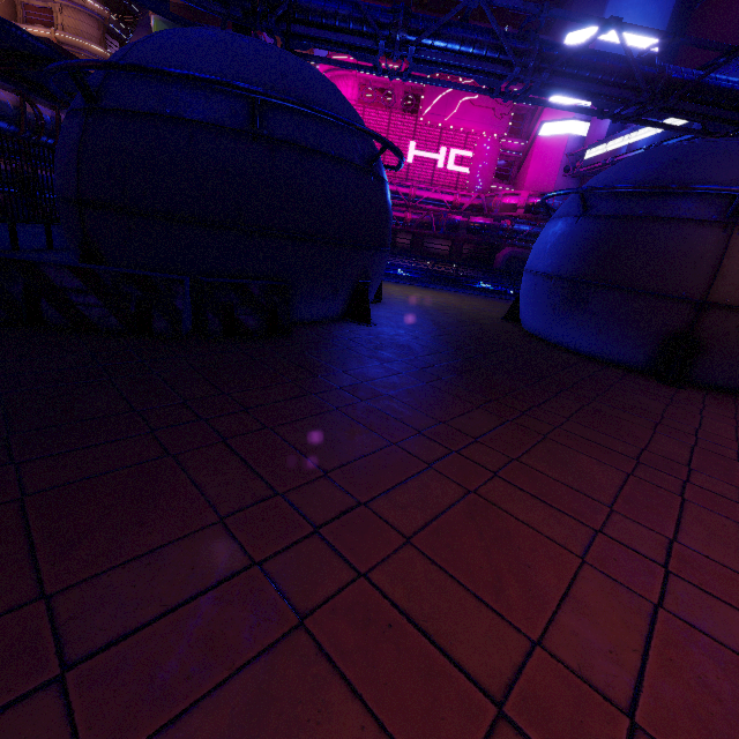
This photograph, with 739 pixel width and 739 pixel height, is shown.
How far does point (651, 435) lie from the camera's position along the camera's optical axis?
4.92 meters

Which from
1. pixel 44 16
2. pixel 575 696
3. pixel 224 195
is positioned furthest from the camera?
pixel 44 16

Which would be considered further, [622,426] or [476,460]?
[622,426]

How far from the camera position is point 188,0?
12.3 meters

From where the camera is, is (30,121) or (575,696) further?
(30,121)

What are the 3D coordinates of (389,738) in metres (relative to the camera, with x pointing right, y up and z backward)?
(0.08, -1.49, -1.49)

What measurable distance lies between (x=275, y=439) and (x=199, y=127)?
5558mm

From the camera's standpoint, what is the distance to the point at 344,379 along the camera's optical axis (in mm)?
5141

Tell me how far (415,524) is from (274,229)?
569cm

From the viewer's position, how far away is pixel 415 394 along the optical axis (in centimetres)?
502

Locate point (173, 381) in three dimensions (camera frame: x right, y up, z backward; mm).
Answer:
(-2251, -139, -4250)

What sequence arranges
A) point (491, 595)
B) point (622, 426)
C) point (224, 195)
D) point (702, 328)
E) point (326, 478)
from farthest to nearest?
1. point (702, 328)
2. point (224, 195)
3. point (622, 426)
4. point (326, 478)
5. point (491, 595)

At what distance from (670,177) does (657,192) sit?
42 cm

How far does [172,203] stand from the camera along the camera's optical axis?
241 inches

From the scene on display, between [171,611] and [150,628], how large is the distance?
105 millimetres

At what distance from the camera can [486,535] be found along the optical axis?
2.68 metres

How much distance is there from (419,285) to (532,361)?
12165 mm

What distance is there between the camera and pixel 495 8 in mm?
43281

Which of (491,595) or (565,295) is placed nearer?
(491,595)

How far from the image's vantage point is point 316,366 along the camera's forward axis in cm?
545

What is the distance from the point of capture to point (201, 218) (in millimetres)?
6211

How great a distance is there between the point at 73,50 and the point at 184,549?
7130 centimetres

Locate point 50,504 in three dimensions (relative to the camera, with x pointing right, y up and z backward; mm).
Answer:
(-2020, -851, -2338)
